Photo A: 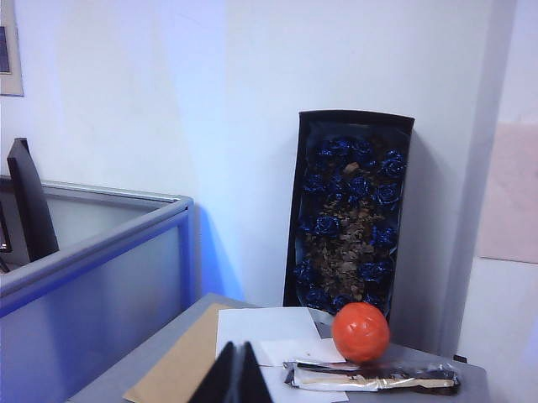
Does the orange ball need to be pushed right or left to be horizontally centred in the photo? left
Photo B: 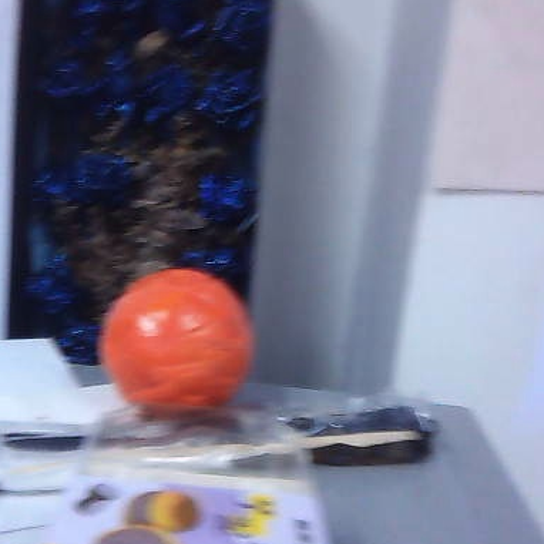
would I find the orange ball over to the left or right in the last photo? left
